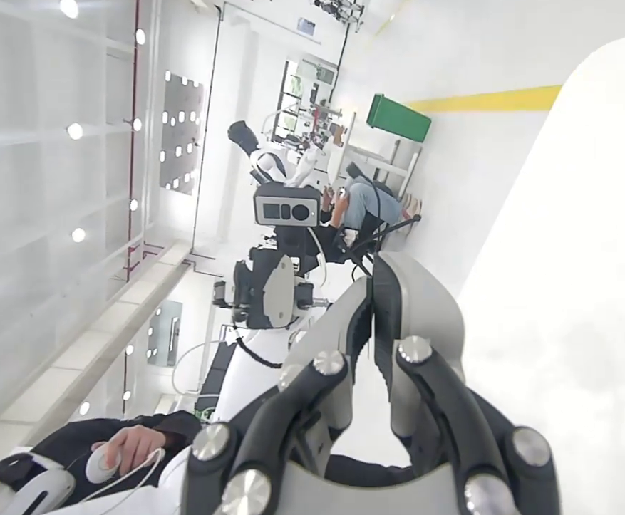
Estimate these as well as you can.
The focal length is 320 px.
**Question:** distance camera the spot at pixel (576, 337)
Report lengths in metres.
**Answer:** 0.254 metres.

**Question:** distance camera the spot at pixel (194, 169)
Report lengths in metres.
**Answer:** 7.477 metres.

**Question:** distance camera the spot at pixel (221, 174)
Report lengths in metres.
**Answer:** 7.393 metres.

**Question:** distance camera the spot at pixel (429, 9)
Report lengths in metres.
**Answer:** 3.170 metres.

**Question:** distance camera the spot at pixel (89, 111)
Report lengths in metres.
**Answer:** 5.991 metres.

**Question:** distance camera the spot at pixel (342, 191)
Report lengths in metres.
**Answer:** 2.201 metres.

